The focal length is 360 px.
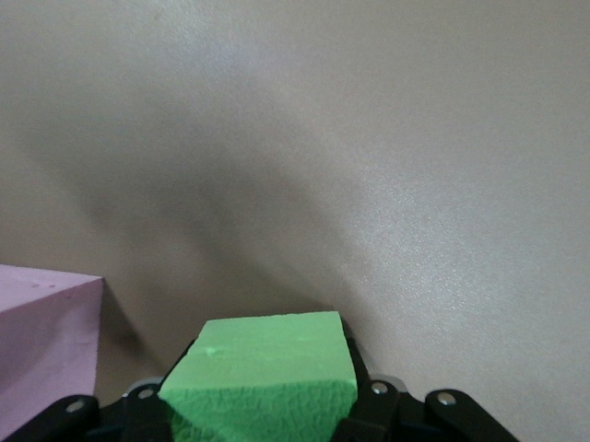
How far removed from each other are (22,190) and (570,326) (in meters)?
0.266

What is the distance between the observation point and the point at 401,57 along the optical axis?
16.0cm

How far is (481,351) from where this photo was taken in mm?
165

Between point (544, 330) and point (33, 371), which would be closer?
point (33, 371)

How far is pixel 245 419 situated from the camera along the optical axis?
0.106 meters

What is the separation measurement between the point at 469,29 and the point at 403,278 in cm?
11.6

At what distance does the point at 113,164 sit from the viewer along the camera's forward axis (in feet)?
0.553

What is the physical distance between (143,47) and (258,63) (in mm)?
55

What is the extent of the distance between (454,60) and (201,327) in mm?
170

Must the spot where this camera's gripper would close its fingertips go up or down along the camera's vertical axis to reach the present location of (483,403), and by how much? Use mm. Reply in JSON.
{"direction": "down", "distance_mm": 26}

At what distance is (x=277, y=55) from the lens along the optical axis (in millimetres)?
162

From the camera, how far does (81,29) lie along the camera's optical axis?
0.545ft

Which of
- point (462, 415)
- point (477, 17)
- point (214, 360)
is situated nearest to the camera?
point (462, 415)

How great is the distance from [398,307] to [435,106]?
9.3 cm

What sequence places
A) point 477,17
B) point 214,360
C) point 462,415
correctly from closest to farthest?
point 462,415, point 214,360, point 477,17

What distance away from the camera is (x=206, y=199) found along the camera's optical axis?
0.167m

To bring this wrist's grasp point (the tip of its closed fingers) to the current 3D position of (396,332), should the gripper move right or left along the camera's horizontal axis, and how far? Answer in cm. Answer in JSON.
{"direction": "right", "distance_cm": 5.7}

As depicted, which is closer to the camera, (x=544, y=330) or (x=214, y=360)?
(x=214, y=360)

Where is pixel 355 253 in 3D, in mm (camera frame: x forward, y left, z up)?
(165, -27, -14)

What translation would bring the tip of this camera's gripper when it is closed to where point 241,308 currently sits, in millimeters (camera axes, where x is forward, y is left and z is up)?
(5, 16, 19)

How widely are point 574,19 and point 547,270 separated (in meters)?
0.111

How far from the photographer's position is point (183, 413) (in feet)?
0.347

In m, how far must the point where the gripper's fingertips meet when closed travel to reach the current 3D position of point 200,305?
0.041

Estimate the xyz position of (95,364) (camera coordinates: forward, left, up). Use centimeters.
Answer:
(17.3, 9.9, -7.0)

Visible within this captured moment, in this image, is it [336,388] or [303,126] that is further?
[303,126]

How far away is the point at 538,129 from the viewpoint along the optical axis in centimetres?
15.9

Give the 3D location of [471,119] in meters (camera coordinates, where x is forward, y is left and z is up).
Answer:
(0.160, -0.079, 0.047)
